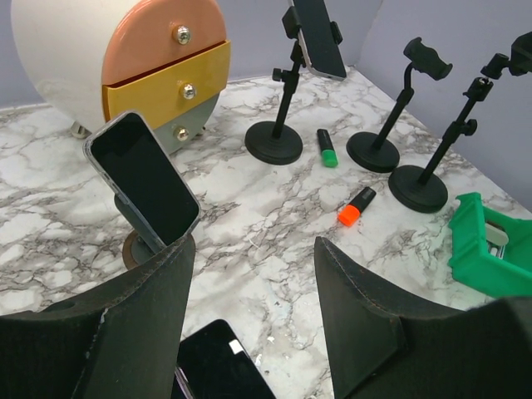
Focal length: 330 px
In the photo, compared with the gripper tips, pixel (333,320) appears lower.
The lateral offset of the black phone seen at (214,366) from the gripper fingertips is 2 inches left.
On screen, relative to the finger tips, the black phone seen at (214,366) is lower.
